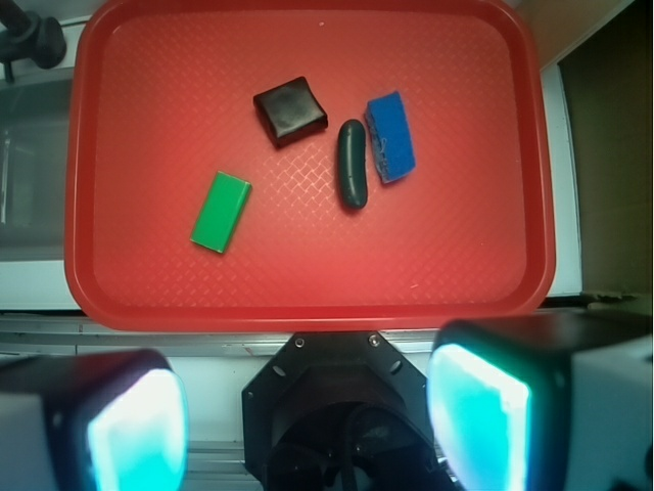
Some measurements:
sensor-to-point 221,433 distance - 27.5 cm
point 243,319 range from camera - 26.8 cm
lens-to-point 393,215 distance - 28.6 cm
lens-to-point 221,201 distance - 26.9 cm
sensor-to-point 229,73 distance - 28.9 cm
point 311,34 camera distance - 29.2 cm
